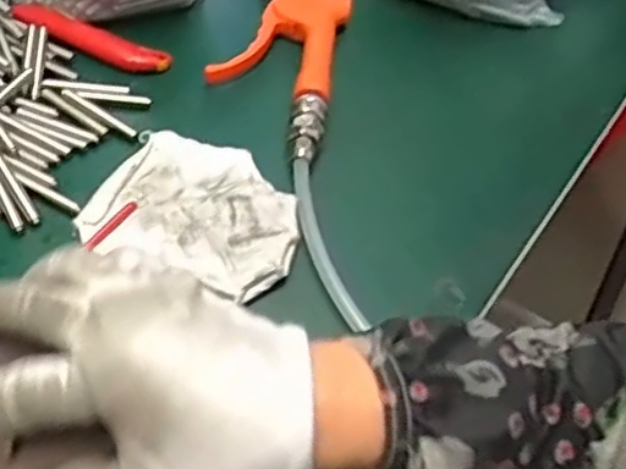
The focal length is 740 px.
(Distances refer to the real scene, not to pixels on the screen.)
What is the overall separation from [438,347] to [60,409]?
14.1 centimetres

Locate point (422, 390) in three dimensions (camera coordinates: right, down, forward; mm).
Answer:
(36, 55, 277)

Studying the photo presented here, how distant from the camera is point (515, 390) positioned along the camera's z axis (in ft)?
0.928

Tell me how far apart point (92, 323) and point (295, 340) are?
7.7 cm

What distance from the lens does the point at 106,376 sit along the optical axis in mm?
239

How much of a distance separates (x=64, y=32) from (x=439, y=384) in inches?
14.29

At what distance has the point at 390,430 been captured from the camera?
0.272 m

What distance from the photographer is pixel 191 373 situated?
0.813 feet

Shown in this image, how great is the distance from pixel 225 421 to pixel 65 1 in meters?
0.361

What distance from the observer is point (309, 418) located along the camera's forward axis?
0.847 feet

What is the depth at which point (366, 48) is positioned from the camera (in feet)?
1.816

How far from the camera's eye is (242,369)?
25.8cm

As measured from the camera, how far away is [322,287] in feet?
1.320

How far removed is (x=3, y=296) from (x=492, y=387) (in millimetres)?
180

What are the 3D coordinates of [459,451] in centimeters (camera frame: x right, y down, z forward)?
(4.7, 7.3, 26.9)

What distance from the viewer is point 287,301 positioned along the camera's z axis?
1.312ft

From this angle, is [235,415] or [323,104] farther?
[323,104]

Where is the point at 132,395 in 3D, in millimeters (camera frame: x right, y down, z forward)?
(-60, 53, 241)

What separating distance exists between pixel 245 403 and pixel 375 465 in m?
0.055
